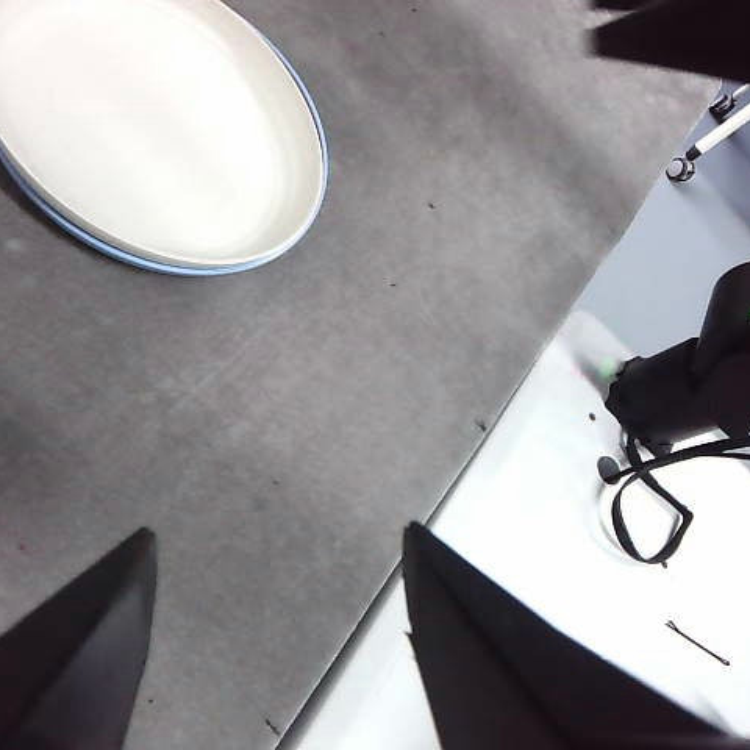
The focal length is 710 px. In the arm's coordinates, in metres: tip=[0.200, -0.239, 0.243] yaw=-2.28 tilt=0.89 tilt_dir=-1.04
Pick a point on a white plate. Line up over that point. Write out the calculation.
White plate: pixel (150, 117)
Spot straight below the gripper: (92, 661)
Error right in the image ≈ -0.005 m, ignoring height (the point only appears right of the landing spot because of the viewpoint)
Error up in the image ≈ 0.294 m
Image right, in the arm's axes = (cos(yaw), sin(yaw)) = (cos(-2.28), sin(-2.28)) = (-0.651, -0.759)
Image up, in the arm's axes = (-sin(yaw), cos(yaw)) = (0.759, -0.651)
Move = error right × image right + error up × image up = -0.005 × (-0.651, -0.759) + 0.294 × (0.759, -0.651) = (0.226, -0.188) m
Goal = tip + move = (0.200, -0.239) + (0.226, -0.188) = (0.426, -0.427) m
Length of the move = √(0.226² + (-0.188)²) = 0.294 m
Lined up before the move (within 0.02 m)? 0.294 ≥ 0.02, so no
